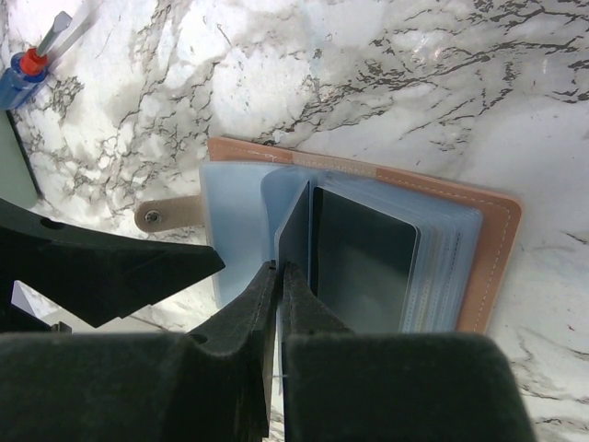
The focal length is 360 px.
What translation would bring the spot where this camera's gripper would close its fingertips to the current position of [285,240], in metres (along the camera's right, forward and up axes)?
(0.001, -0.005, 0.013)

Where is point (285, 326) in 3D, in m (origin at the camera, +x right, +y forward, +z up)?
(-0.003, 0.084, -0.024)

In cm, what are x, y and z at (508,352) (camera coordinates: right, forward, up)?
(9.2, 15.6, -5.6)

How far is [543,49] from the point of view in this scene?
11.1 cm

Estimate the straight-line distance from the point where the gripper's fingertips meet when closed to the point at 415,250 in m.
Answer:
0.05

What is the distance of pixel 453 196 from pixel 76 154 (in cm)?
32.5

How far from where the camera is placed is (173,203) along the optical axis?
230 millimetres

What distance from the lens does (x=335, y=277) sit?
178 millimetres

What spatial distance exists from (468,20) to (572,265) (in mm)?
94

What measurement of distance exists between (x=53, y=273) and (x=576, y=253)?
21.2cm

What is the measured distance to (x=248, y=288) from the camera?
0.11 metres

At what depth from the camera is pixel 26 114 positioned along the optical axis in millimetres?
357

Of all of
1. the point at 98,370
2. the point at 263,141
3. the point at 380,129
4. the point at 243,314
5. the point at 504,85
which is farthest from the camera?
the point at 263,141

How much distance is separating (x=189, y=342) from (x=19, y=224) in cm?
15.2

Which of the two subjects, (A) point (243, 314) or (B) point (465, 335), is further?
(A) point (243, 314)

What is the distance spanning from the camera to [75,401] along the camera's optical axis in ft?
0.10

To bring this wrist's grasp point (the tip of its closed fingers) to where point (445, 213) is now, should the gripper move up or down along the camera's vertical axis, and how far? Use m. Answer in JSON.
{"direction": "up", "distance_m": 0.023}

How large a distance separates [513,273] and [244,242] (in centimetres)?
12.8

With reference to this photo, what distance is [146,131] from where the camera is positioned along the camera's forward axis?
24.8 centimetres

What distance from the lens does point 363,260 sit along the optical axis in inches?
6.28

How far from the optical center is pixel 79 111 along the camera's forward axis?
0.29 m

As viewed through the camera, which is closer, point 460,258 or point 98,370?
point 98,370

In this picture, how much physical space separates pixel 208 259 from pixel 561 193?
6.23 inches

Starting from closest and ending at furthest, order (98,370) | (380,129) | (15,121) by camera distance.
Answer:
(98,370)
(380,129)
(15,121)

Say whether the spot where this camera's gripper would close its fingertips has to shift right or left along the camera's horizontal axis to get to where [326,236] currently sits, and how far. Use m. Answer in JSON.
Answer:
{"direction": "right", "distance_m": 0.020}

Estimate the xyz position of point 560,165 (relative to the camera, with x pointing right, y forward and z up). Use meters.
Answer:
(0.088, 0.119, 0.020)

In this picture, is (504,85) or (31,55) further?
(31,55)
